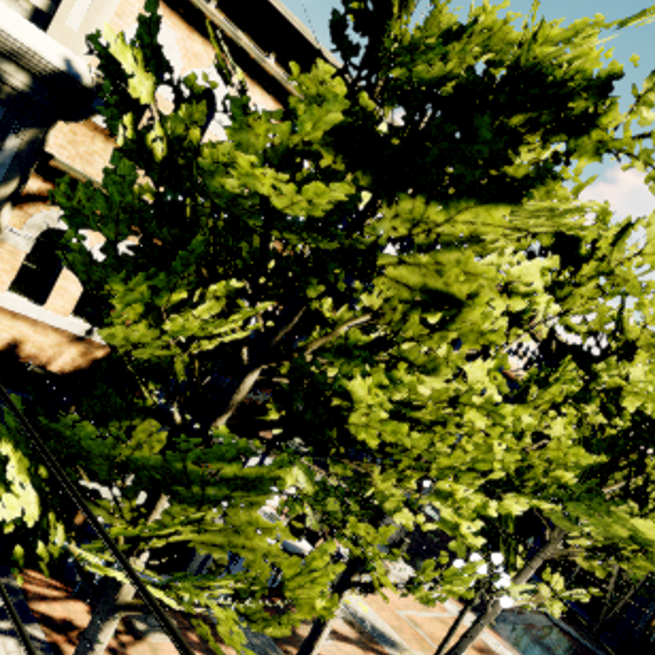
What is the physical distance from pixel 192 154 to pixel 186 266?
5.68 ft

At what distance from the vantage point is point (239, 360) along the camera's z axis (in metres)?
7.23

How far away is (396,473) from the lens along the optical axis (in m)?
6.39

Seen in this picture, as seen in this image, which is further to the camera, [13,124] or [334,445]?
[13,124]

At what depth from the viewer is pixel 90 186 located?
6015 millimetres

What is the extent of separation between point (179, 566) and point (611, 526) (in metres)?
8.94

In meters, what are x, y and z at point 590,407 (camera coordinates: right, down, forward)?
(4.37, 1.37, 11.35)

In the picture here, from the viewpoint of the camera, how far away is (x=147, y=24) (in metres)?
5.77

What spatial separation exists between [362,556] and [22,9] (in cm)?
888

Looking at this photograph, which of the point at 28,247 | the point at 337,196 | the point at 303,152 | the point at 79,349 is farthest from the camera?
the point at 79,349

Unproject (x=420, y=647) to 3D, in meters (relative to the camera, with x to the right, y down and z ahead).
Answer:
(2.39, 8.33, 17.11)

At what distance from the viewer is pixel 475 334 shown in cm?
653

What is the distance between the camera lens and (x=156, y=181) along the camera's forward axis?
21.6 feet

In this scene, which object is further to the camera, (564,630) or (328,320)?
(564,630)

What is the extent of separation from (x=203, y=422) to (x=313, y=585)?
2188 mm

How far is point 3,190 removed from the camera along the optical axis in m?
8.46

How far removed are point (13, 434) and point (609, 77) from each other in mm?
6715

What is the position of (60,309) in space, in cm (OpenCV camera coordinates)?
(-391, -23, 994)

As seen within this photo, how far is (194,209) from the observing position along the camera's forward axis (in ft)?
19.9

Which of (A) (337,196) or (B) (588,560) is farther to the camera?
(B) (588,560)

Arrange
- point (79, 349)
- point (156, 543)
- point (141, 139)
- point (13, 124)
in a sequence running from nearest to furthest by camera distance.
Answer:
point (141, 139) < point (156, 543) < point (13, 124) < point (79, 349)

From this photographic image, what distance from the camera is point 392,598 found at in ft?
63.9

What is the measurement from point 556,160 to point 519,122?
23.2 inches
